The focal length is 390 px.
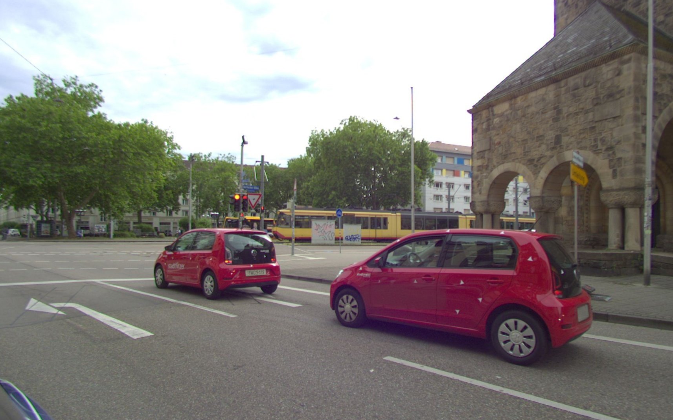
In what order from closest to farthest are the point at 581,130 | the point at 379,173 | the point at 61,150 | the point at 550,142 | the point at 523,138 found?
the point at 581,130, the point at 550,142, the point at 523,138, the point at 61,150, the point at 379,173

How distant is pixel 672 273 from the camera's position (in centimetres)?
1033

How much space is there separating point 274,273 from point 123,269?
27.9ft

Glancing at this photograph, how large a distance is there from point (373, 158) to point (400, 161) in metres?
6.32

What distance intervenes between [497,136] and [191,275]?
44.1ft

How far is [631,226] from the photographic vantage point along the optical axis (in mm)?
11461

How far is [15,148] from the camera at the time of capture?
5161 centimetres

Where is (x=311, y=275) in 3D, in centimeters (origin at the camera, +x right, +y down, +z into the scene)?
(-73, 190, 1165)

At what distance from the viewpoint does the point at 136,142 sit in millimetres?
53003

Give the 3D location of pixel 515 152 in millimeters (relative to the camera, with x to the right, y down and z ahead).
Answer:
(7139, -2220, 15528)

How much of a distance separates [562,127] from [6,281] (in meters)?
17.6

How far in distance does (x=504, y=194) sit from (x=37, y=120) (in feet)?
175

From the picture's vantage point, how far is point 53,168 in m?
48.4

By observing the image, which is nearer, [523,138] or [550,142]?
[550,142]

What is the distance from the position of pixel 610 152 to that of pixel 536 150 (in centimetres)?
278

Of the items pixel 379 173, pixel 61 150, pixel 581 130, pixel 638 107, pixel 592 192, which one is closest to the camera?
pixel 638 107

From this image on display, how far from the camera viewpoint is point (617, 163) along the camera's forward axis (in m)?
11.8

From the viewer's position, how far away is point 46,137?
46.4 m

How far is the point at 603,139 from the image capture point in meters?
12.3

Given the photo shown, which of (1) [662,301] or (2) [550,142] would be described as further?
(2) [550,142]

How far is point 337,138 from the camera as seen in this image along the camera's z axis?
208 feet

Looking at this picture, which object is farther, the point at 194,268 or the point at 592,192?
the point at 592,192

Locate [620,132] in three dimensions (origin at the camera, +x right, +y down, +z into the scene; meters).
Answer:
(8.65, -2.28, 11.77)
